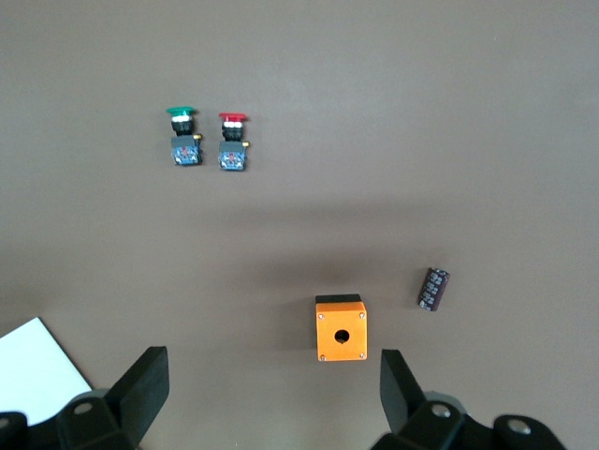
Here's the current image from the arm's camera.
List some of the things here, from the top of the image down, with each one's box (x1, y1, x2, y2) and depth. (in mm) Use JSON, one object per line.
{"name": "black cylindrical capacitor", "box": [418, 268, 450, 311], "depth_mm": 547}
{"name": "orange box", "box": [315, 294, 367, 361], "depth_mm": 523}

